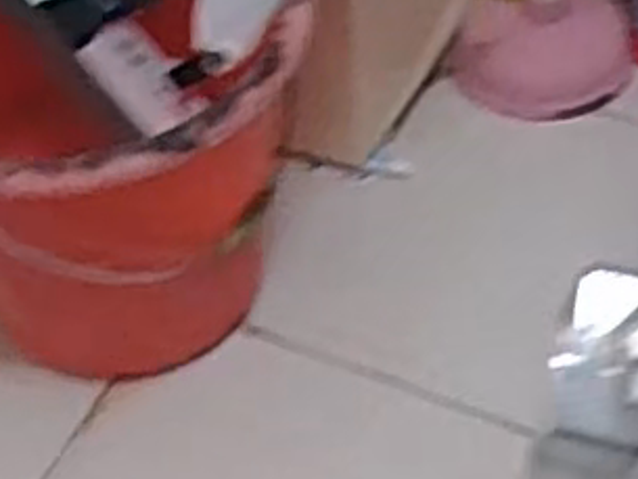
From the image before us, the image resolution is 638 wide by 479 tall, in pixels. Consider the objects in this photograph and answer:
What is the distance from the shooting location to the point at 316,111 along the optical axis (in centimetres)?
90.0

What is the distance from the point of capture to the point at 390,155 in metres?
1.02

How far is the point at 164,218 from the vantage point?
76.7 cm

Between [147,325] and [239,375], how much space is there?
0.234ft

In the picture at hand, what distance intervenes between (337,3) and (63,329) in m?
0.28

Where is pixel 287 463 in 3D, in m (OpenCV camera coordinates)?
(-0.020, 0.144, 0.843)

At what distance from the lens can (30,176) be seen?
26.81 inches

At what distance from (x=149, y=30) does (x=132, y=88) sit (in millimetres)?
42

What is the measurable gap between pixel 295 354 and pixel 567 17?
1.166ft

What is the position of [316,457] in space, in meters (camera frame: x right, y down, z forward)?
(-0.001, 0.140, 0.843)

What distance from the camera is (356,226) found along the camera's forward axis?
3.460 ft

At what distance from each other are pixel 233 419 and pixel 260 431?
0.070ft

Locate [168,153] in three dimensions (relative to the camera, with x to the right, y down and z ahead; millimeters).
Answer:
(-79, -45, 690)

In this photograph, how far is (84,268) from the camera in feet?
2.48

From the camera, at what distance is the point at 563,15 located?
1.04 metres

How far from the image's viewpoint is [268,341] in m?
0.91

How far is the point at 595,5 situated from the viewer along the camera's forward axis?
3.437 feet

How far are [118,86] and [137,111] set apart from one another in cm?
1.9
